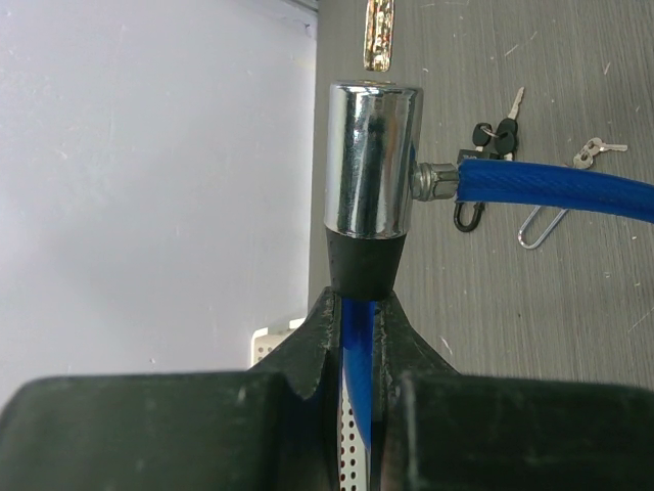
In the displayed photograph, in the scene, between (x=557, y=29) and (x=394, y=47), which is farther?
(x=394, y=47)

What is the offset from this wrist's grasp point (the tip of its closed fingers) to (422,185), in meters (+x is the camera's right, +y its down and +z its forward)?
(0.017, -0.035, -0.030)

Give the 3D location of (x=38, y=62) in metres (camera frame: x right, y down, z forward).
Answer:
(-0.409, -0.260, 0.656)

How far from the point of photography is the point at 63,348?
0.611 meters

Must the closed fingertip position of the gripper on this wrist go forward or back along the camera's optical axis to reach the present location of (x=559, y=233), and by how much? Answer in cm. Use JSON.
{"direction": "forward", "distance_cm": 21.4}

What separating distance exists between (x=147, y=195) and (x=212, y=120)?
0.568ft

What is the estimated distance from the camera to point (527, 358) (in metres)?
0.374

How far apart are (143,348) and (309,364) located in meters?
0.642

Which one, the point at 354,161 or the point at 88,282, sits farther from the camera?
the point at 88,282

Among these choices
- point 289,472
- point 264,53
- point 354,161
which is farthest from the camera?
point 264,53

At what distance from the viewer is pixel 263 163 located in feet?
2.621

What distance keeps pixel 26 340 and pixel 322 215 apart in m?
0.453

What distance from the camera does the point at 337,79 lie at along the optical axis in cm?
78.1

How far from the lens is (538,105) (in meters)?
0.398

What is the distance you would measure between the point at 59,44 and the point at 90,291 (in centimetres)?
36.5

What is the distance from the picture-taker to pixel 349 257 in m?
0.121

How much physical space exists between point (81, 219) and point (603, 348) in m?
0.657

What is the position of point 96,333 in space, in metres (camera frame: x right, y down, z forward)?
(-0.317, 0.122, 0.631)

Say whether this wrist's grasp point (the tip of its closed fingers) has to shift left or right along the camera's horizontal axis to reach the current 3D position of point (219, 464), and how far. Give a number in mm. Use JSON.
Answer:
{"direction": "left", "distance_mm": 16}

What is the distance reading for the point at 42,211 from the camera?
627mm

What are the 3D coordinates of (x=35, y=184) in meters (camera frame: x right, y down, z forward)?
(-0.396, -0.083, 0.628)

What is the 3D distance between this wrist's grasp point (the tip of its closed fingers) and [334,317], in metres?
0.036

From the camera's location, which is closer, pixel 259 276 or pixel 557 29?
pixel 557 29

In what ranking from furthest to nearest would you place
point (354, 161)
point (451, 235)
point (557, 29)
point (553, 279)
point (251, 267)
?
1. point (251, 267)
2. point (451, 235)
3. point (557, 29)
4. point (553, 279)
5. point (354, 161)

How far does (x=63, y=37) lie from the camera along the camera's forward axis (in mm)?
679

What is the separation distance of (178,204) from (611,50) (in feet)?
1.985

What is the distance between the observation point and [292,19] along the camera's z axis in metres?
0.883
